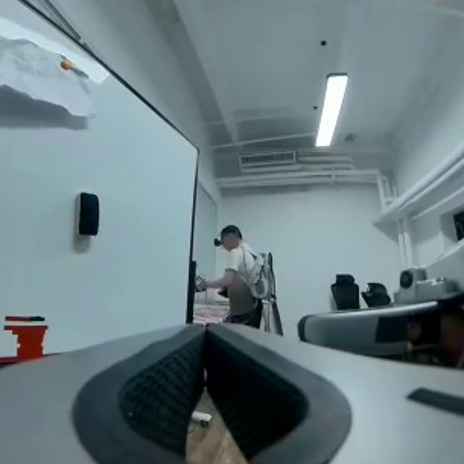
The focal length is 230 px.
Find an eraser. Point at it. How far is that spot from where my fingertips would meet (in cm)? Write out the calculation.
Where the fingertips would meet: at (217, 321), depth ≈ 11.0 cm
Eraser: at (88, 213), depth ≈ 53.3 cm
Forward = object depth - fingertip depth = 53.3 - 11.0 = 42.3 cm
Right of the fingertips ≈ -28.6 cm
Down from the fingertips ≈ -6.0 cm
Straight-line distance = √(forward² + right² + down²) = √(42.3² + (-28.6)² + (-6.0)²) = 51.4 cm
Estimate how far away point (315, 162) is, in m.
4.108
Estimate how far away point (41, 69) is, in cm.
45.4
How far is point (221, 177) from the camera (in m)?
4.648
